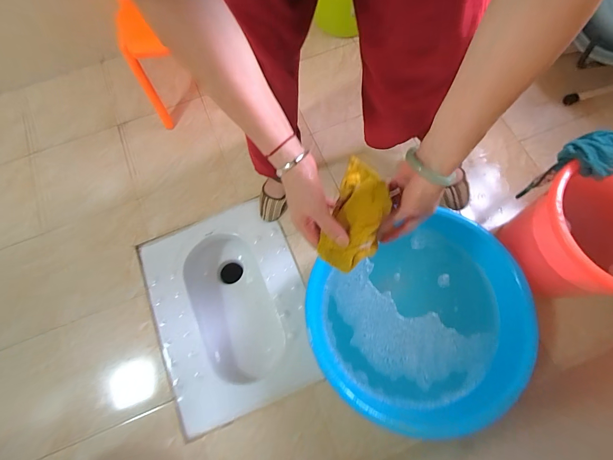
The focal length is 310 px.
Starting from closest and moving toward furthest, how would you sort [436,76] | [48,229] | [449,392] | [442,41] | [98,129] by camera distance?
[442,41] < [436,76] < [449,392] < [48,229] < [98,129]

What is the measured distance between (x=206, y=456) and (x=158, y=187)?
2.539 feet

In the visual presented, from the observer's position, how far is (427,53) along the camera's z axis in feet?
1.844

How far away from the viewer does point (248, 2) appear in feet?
1.542

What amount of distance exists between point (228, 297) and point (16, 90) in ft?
3.432

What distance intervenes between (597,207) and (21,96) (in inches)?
70.89

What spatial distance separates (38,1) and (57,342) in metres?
1.046

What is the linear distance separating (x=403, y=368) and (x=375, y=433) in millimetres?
180

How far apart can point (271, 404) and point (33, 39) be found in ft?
4.701

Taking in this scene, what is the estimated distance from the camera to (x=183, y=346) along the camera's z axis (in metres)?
0.859

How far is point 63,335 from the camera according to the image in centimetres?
87.0

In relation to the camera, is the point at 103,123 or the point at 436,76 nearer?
the point at 436,76

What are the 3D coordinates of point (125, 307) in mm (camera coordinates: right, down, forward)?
(-513, 221, 891)

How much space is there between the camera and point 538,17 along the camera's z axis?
0.819 feet

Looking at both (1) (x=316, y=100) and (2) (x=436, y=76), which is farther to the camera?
(1) (x=316, y=100)

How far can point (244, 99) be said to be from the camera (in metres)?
0.344

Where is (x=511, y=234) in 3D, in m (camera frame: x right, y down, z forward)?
(0.567, 0.012, 0.870)

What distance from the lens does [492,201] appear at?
3.306 ft

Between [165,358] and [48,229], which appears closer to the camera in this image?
[165,358]

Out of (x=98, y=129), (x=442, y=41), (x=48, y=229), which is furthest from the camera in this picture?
(x=98, y=129)

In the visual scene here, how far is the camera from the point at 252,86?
350 millimetres

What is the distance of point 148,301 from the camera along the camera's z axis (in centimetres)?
90.9

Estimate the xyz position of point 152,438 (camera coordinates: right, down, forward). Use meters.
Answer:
(-0.398, 0.538, 0.814)
